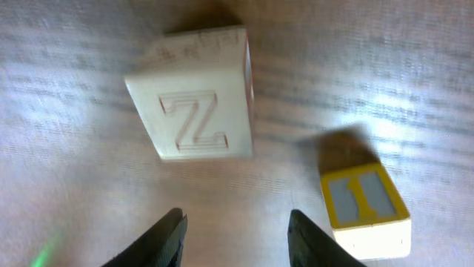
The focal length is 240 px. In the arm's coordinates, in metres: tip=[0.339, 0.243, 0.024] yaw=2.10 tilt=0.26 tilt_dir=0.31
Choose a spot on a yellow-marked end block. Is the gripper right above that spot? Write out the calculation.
Yellow-marked end block: at (367, 211)
Going straight down, the gripper lands at: (238, 162)
Gap right in the picture: about 0.055 m
Gap up in the picture: about -0.002 m
Picture right, in the arm's axes = (cos(yaw), sin(yaw)) = (cos(2.10), sin(2.10)) = (-0.505, 0.863)
Picture up, in the arm's axes = (-sin(yaw), cos(yaw)) = (-0.863, -0.505)
Move = gap right * picture right + gap up * picture up = 0.055 * (-0.505, 0.863) + (-0.002) * (-0.863, -0.505) = (-0.026, 0.048) m
New position = tip + move = (0.339, 0.243) + (-0.026, 0.048) = (0.313, 0.291) m
Distance to move = sqrt((-0.026)^2 + 0.048^2) = 0.055 m
Lined up (within 0.02 m)? 0.055 >= 0.02, so no
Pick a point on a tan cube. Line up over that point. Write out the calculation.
Tan cube: at (189, 84)
Going straight down, the gripper lands at: (238, 162)
Gap right in the picture: about -0.011 m
Gap up in the picture: about 0.059 m
Picture right, in the arm's axes = (cos(yaw), sin(yaw)) = (cos(2.10), sin(2.10)) = (-0.505, 0.863)
Picture up, in the arm's axes = (-sin(yaw), cos(yaw)) = (-0.863, -0.505)
Move = gap right * picture right + gap up * picture up = -0.011 * (-0.505, 0.863) + 0.059 * (-0.863, -0.505) = (-0.045, -0.039) m
New position = tip + move = (0.339, 0.243) + (-0.045, -0.039) = (0.294, 0.204) m
Distance to move = sqrt((-0.045)^2 + (-0.039)^2) = 0.060 m
Lined up already (within 0.02 m)? 0.060 >= 0.02, so no
